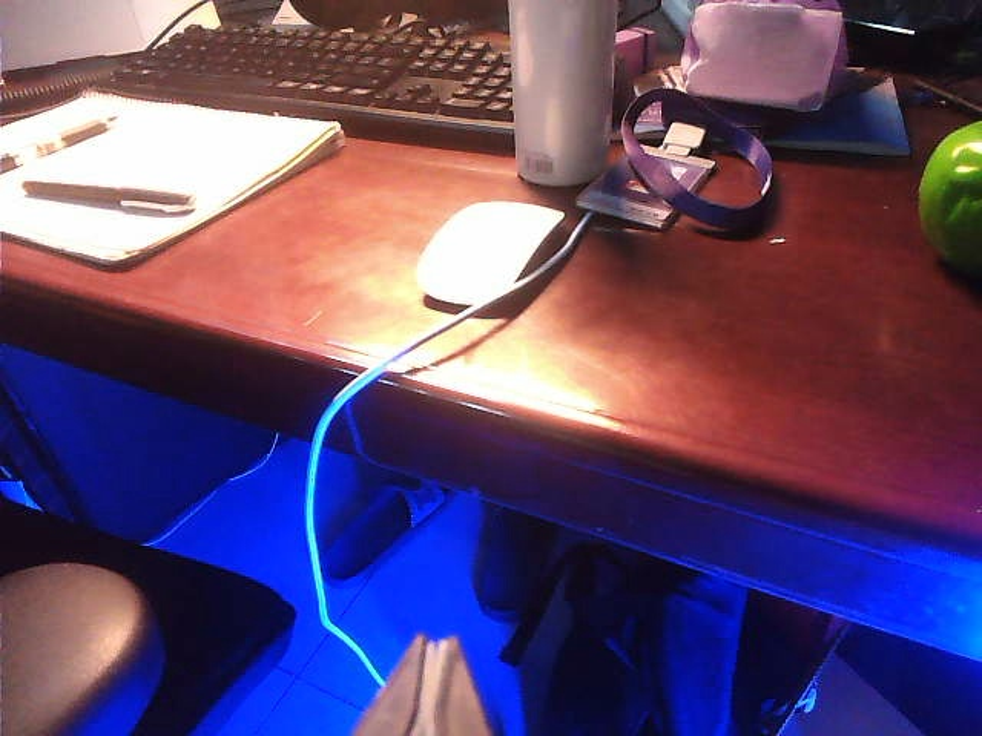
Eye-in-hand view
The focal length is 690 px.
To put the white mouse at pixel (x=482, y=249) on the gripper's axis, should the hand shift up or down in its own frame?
Down.
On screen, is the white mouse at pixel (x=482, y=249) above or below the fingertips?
Above.
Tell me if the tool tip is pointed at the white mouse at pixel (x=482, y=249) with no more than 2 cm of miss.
No.
